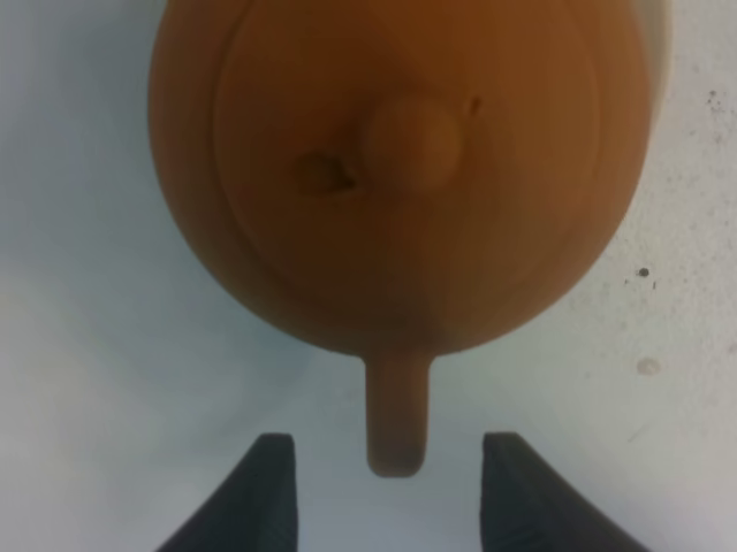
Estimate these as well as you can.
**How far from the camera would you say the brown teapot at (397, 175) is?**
103 millimeters

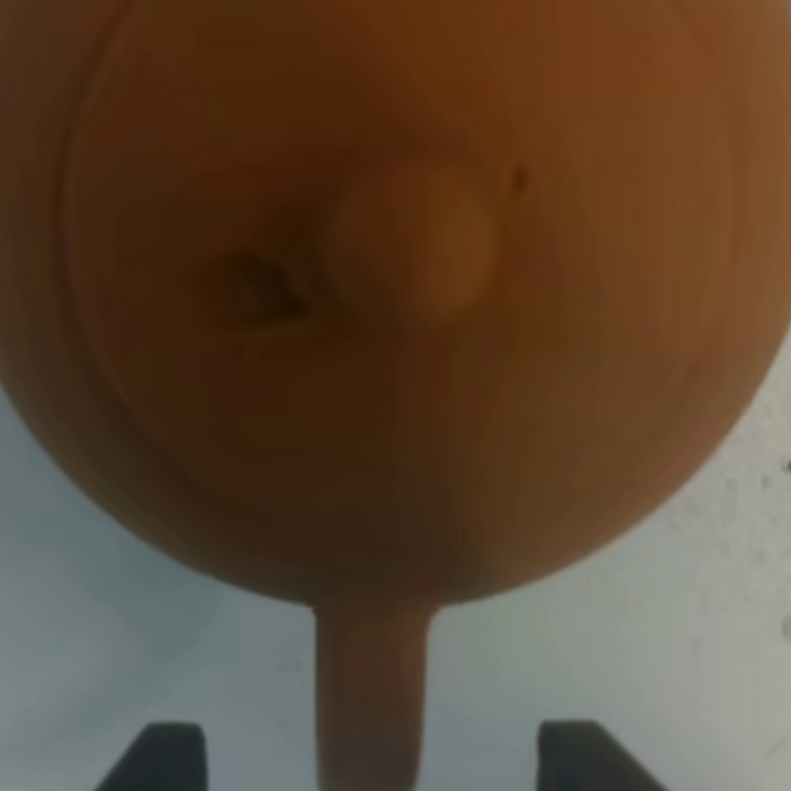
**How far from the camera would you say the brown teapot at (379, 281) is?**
102 millimeters

